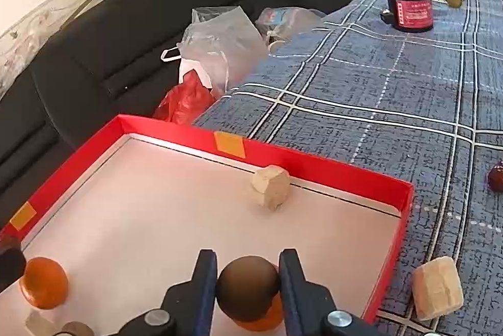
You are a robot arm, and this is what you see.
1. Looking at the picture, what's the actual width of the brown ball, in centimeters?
2.2
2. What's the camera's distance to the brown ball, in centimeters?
10.9
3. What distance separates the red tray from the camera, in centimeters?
16.0
